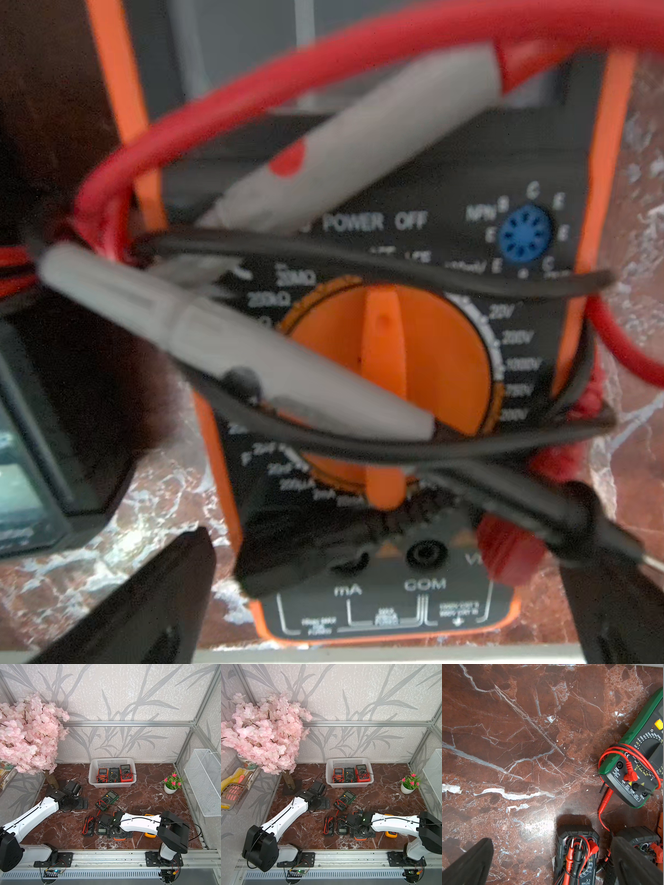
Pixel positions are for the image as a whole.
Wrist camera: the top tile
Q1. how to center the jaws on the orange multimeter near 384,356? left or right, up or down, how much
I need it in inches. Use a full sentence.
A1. The in-plane displacement between the gripper axis and the orange multimeter near 384,356 amounts to 0.0in left and 2.2in up.

